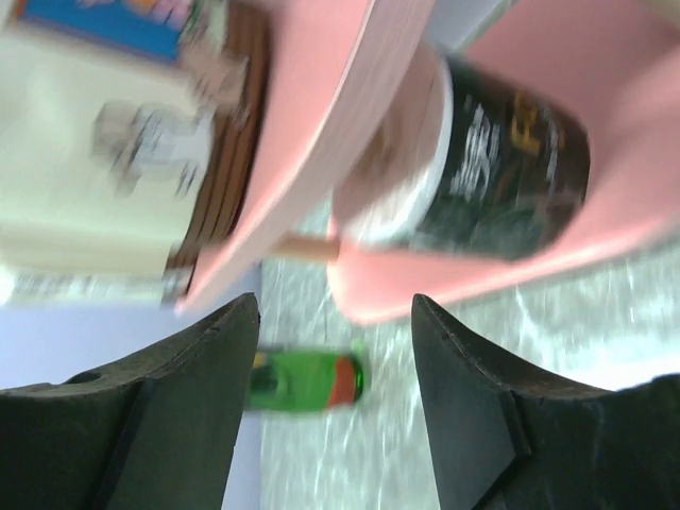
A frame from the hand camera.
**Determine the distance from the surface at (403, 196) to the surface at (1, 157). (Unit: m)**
0.142 m

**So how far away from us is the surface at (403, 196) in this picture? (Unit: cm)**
18.1 cm

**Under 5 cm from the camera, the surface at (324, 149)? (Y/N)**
N

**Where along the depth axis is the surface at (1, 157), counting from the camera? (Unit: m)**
0.128 m

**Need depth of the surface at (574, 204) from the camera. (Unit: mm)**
211 mm

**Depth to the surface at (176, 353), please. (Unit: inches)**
3.5 in

